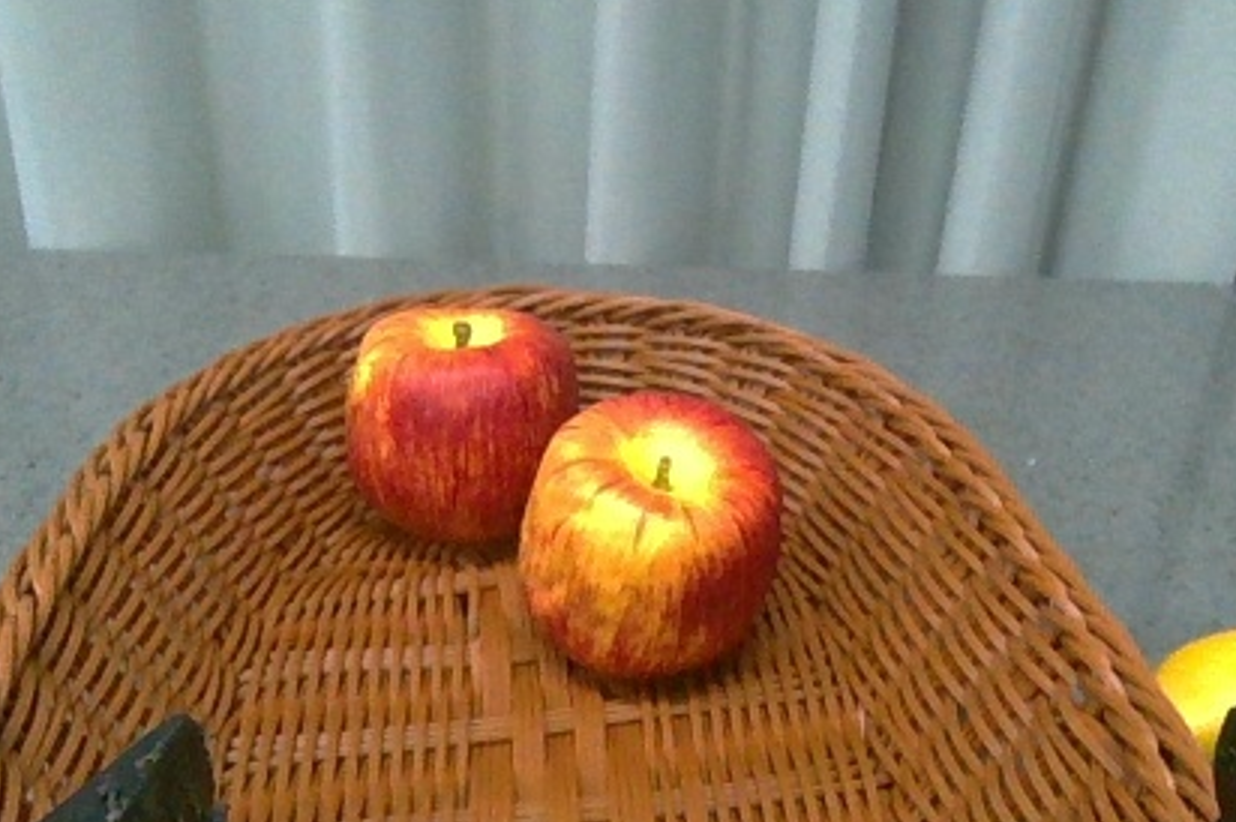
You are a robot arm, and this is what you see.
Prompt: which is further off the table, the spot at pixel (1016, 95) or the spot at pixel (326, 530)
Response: The spot at pixel (1016, 95)

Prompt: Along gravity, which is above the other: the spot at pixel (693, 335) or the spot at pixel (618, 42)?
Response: The spot at pixel (618, 42)

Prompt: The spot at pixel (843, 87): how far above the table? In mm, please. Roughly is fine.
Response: 98 millimeters

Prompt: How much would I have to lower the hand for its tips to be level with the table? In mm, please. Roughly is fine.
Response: 147 millimeters

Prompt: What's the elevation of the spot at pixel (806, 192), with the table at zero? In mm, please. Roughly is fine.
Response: 41 millimeters

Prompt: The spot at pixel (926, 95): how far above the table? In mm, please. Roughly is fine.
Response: 90 millimeters

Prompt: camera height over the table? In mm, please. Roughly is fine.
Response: 212 millimeters

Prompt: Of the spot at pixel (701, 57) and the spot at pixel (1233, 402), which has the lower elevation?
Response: The spot at pixel (1233, 402)

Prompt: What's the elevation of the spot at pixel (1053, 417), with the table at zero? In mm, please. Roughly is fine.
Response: 0 millimeters

